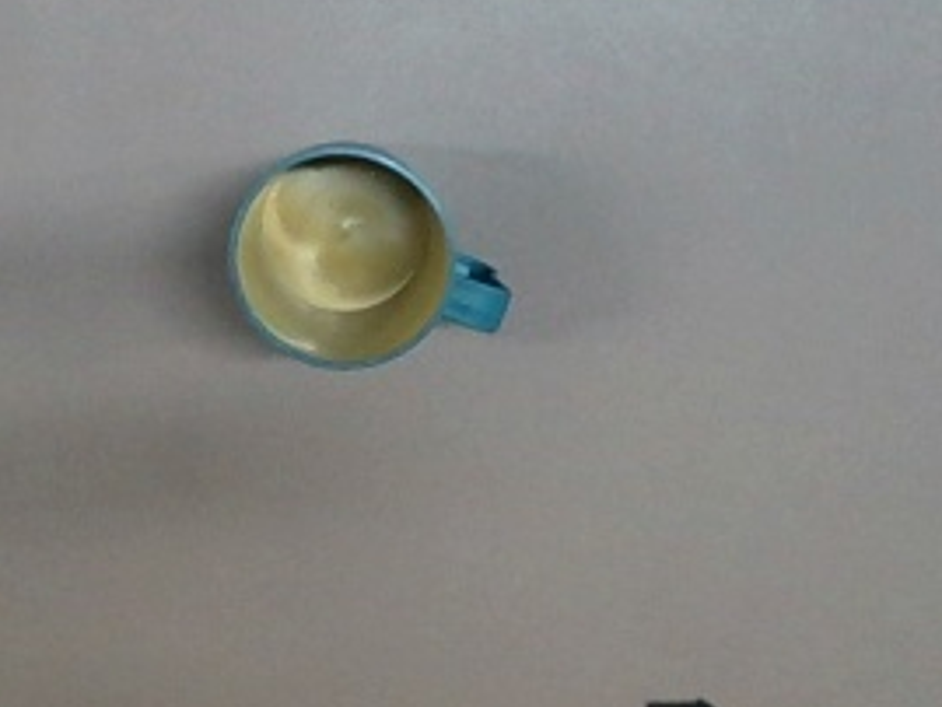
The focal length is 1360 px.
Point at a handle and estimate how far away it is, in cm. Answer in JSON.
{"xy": [478, 306], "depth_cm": 56.7}
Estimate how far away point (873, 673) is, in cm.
61.4
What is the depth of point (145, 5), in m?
0.58
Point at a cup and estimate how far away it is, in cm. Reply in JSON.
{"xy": [351, 271], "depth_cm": 59.5}
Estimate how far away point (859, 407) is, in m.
0.60
